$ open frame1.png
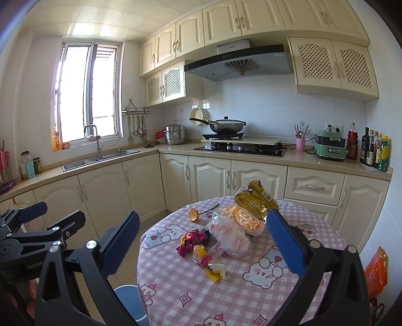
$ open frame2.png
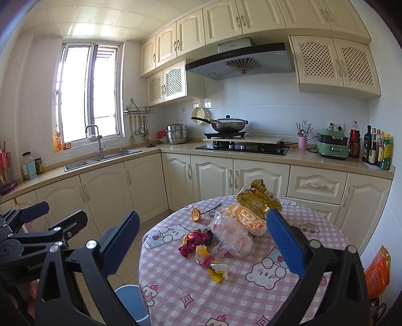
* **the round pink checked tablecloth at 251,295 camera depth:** 0.2 meters
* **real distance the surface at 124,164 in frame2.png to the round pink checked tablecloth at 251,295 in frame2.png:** 1.3 meters
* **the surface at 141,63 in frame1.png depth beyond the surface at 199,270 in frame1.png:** 1.4 meters
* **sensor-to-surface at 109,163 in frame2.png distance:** 1.1 meters
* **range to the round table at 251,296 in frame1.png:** 0.2 meters
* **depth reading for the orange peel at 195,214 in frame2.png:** 0.5 meters
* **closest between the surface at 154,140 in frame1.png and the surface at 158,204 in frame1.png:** the surface at 158,204 in frame1.png
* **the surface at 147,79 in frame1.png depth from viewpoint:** 1.8 meters
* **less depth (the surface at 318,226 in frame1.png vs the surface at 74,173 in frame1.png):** the surface at 318,226 in frame1.png
